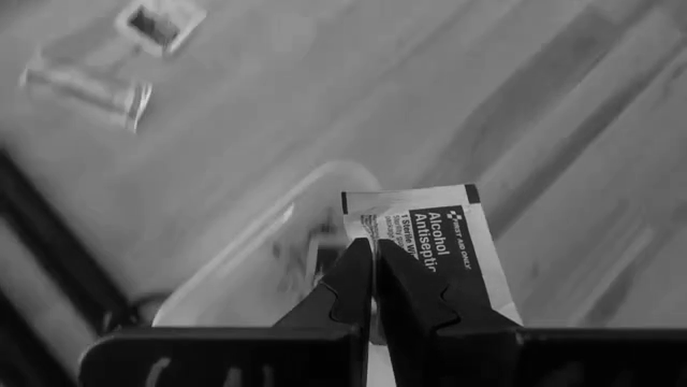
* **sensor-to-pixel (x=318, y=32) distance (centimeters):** 28.6
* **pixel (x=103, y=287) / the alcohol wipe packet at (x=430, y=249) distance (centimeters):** 22.6
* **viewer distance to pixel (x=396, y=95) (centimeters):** 28.4
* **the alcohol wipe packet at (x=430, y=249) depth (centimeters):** 11.1
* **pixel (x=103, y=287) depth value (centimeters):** 22.9
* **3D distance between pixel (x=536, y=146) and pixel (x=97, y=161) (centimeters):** 34.5
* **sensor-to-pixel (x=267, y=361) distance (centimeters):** 3.5
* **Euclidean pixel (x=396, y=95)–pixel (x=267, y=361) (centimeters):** 27.3
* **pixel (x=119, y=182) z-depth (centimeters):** 25.2
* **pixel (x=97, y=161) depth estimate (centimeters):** 25.3
